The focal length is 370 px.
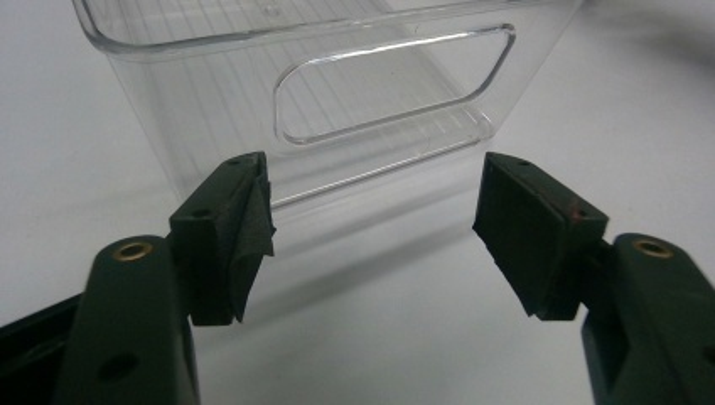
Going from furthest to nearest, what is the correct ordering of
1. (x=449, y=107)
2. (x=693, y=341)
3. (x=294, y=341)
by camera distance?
(x=449, y=107) → (x=294, y=341) → (x=693, y=341)

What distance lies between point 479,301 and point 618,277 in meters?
0.077

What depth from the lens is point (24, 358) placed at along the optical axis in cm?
6.0

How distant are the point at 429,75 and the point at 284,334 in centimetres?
16.0

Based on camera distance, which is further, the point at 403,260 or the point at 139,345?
the point at 403,260

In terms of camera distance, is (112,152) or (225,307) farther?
(112,152)

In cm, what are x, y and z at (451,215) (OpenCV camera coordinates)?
(4.2, 0.6, 16.0)

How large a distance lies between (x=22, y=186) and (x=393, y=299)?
14.4cm

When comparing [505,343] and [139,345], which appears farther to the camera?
[505,343]

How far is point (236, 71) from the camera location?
0.280 feet

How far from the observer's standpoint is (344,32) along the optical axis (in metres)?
0.090

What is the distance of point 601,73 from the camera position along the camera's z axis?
0.791ft

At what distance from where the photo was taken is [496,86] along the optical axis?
0.160 m

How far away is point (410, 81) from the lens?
20.3 centimetres

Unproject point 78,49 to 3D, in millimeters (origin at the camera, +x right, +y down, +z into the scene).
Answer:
(-134, -74, 175)

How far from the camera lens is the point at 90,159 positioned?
0.145 meters

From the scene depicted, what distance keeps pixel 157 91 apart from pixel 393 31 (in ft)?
0.198

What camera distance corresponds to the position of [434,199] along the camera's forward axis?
0.162 meters

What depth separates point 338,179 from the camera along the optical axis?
15.9 cm

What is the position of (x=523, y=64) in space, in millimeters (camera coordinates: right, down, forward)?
(67, -55, 146)

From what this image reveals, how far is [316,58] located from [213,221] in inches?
1.97

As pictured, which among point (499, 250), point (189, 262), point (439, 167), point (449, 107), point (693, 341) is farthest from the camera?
point (449, 107)

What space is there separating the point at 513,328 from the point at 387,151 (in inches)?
3.60
